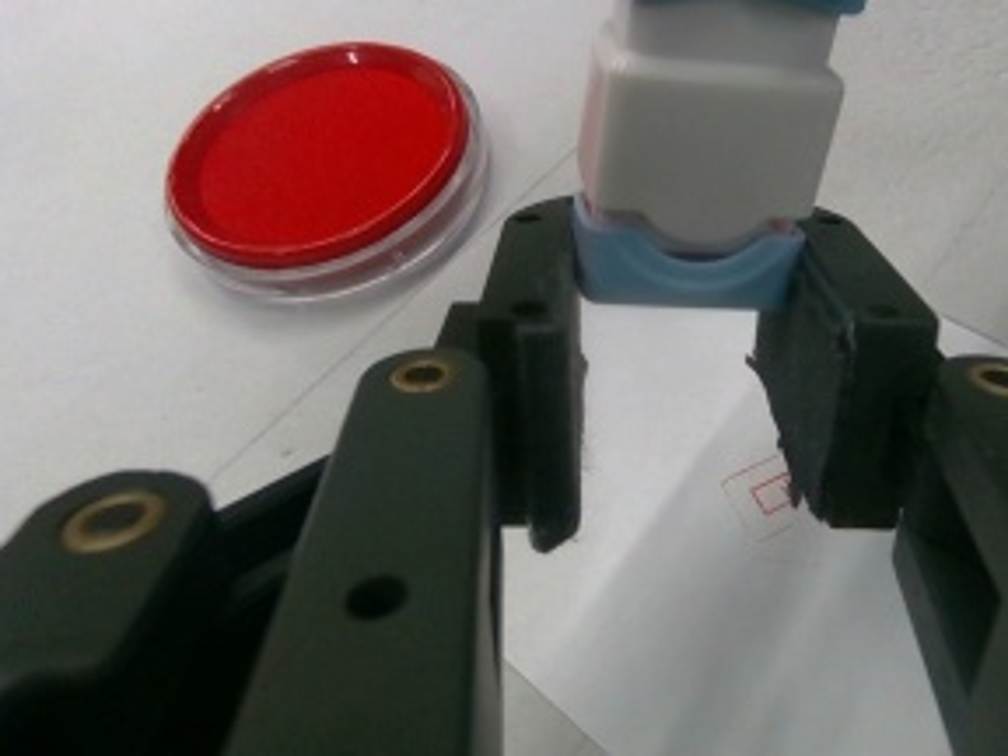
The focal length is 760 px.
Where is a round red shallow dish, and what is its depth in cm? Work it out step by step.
Position in the image: (327, 166)
Opposite edges: (169, 168), (481, 168)
Size in pixels = 481 - 169 = 312 px
Physical size ≈ 7.7 cm
Distance = focal length * physical size / size in pixels = 760 * 7.7 / 312 = 18.8 cm
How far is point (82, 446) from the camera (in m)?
0.164
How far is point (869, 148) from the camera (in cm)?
18.7
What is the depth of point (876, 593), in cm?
13.1
